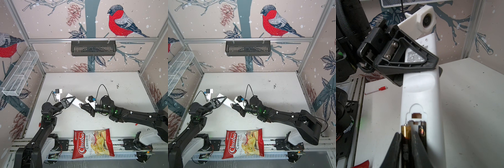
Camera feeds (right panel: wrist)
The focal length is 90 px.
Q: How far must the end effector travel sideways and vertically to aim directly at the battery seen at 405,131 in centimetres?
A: 0.0 cm left, 0.9 cm up
